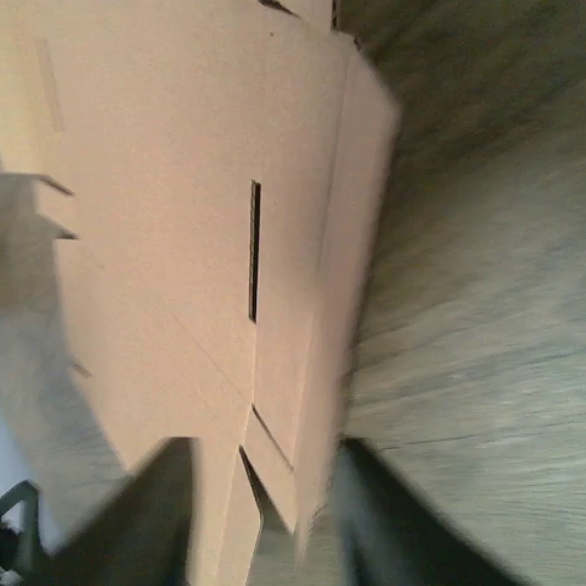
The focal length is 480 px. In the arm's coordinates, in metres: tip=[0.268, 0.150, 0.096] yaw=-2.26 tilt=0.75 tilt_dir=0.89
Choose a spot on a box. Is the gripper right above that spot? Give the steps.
Box: at (215, 134)
Where the gripper would land: (452, 313)
Error right in the picture ≈ -0.105 m
Error up in the picture ≈ 0.047 m
Picture right, in the arm's axes = (cos(yaw), sin(yaw)) = (cos(-2.26), sin(-2.26)) = (-0.636, -0.772)
Picture up, in the arm's axes = (-sin(yaw), cos(yaw)) = (0.772, -0.636)
Move = error right × picture right + error up × picture up = -0.105 × (-0.636, -0.772) + 0.047 × (0.772, -0.636) = (0.103, 0.051) m
Target = tip + move = (0.268, 0.150) + (0.103, 0.051) = (0.371, 0.201) m
Length of the move = √(0.103² + 0.051²) = 0.115 m
Lined up (within 0.02 m)? 0.115 ≥ 0.02, so no
